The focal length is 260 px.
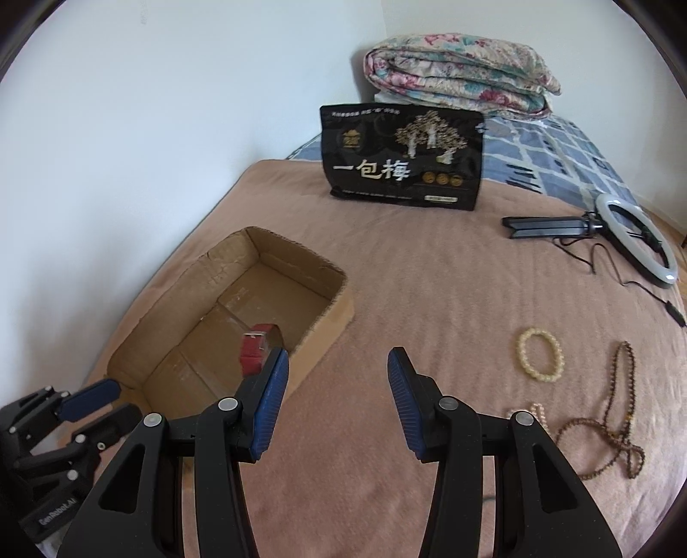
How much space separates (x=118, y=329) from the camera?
32.1cm

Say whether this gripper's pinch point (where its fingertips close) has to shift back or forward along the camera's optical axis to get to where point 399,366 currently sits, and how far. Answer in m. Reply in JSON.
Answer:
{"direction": "back", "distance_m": 0.028}

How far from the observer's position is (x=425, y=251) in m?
0.32

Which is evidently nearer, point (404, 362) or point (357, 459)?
point (404, 362)

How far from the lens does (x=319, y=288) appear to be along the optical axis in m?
0.29

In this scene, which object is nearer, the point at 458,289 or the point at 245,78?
the point at 458,289

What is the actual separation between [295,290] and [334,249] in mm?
80

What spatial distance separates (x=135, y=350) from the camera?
0.24m

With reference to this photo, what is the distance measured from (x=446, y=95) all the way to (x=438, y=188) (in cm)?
72.3

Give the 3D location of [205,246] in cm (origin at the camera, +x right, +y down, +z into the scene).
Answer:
(-22.5, -6.6, 40.6)

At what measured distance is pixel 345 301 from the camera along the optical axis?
0.23 m

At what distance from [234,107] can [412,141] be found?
0.39 metres

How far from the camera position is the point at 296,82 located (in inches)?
22.24

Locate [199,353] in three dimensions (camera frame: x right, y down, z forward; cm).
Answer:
(-16.0, 7.9, 27.1)

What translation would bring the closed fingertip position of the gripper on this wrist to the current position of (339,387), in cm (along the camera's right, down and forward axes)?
(0.1, 5.8, 10.1)

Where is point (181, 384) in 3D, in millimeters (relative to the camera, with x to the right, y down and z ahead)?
(-177, 112, 246)

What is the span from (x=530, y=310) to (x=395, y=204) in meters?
0.25

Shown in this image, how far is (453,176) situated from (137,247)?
20.27 inches

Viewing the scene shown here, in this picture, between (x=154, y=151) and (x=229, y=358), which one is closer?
(x=229, y=358)

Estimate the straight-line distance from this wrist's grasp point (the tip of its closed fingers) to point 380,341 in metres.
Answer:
0.13

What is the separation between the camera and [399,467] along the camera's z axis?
0.573 ft

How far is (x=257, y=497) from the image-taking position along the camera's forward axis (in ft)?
0.56

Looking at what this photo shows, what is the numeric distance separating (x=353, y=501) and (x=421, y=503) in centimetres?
5.5

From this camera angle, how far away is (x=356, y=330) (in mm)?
265

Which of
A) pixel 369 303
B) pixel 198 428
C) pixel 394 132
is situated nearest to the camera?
pixel 198 428

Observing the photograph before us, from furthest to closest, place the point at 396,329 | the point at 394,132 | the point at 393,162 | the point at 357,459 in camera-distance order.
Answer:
the point at 393,162 → the point at 394,132 → the point at 396,329 → the point at 357,459

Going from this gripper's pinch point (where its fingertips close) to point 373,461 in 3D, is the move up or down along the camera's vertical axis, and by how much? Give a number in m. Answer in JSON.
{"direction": "down", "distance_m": 0.108}
